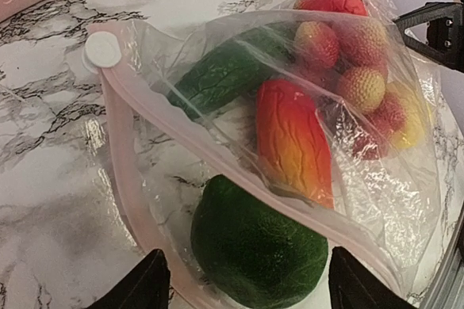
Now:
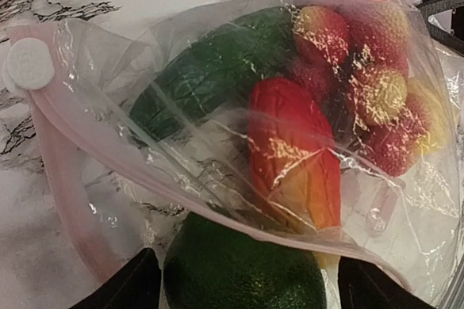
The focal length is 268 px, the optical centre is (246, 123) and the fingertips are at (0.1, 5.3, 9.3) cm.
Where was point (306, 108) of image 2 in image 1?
[302, 102]
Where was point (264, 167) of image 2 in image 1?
[268, 149]
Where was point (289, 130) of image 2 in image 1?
[287, 119]
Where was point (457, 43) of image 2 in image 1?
[430, 51]
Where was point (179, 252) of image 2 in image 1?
[207, 211]
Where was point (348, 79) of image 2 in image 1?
[337, 80]
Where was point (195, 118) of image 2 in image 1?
[218, 106]
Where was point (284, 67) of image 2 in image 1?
[286, 69]
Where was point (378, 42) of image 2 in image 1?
[362, 49]
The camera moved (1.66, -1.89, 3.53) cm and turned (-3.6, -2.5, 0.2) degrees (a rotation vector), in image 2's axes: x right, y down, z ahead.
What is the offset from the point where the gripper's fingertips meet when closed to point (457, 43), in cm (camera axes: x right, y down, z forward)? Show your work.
Same point in image 1: (430, 51)
Lens distortion: too large to triangulate
Estimated depth ≈ 16.2 cm
Right of the camera ≈ 17.0 cm
Down from the camera ≈ -6.5 cm
From the fingertips = (right, down, depth) - fingertips = (17.0, -6.5, 16.2) - (0.1, 5.3, 9.3) = (16.9, -11.8, 6.9) cm
Would the fingertips close on that exact spot? no
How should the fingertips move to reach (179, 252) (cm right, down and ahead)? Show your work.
Same point in image 1: (207, 211)
Lens distortion: too large to triangulate
Estimated depth ≈ 9.6 cm
Right of the camera ≈ -2.7 cm
Down from the camera ≈ 5.1 cm
From the fingertips = (right, down, depth) - fingertips = (-2.7, 5.1, 9.6) - (0.1, 5.3, 9.3) = (-2.8, -0.2, 0.3) cm
Would the fingertips close on that exact spot? maybe
